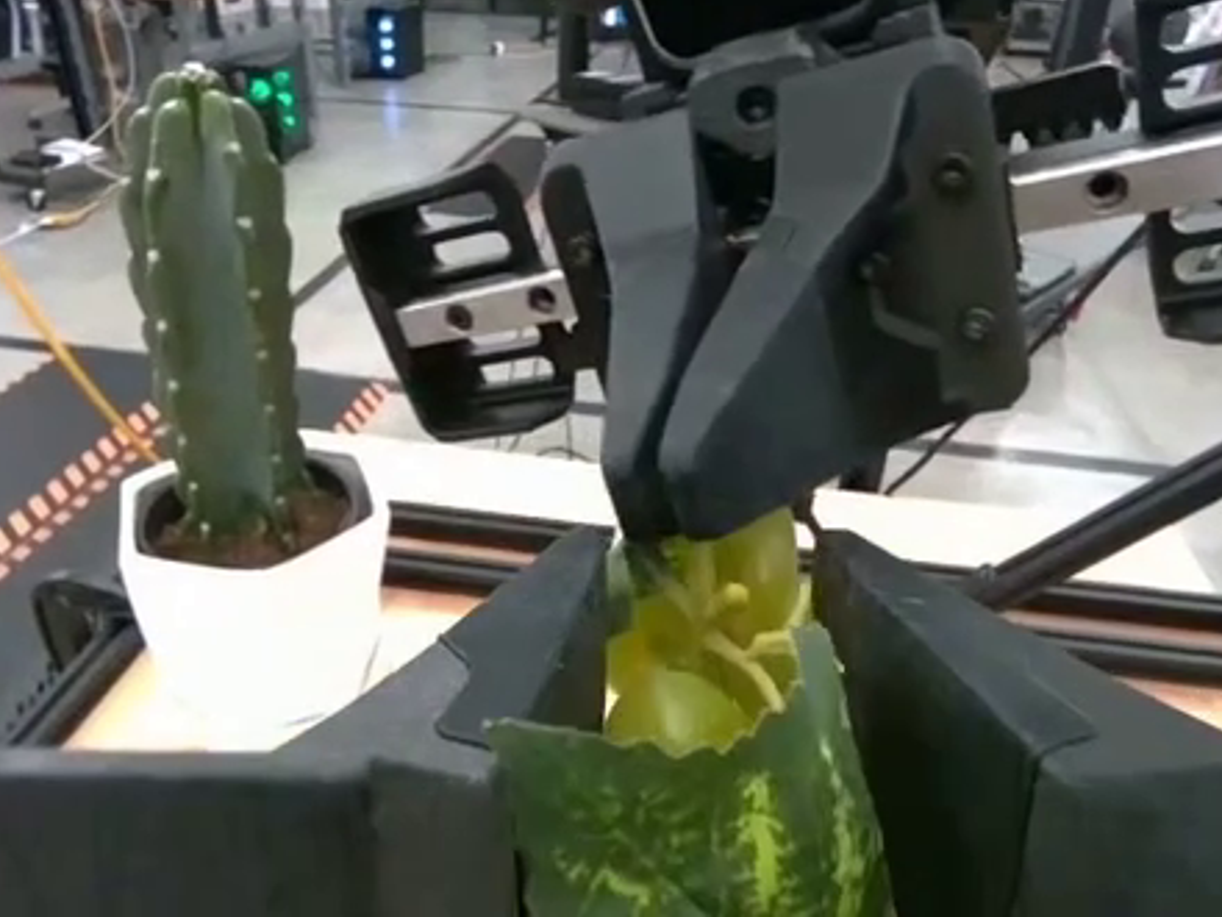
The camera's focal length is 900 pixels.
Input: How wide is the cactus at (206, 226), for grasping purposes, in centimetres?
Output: That'd be about 6.4 centimetres.
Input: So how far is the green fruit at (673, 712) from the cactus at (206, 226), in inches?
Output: approx 13.2 inches
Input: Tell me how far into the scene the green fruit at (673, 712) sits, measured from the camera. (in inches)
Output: It's 4.0 inches away.
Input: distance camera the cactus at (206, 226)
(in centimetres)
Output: About 36.3 centimetres from the camera.
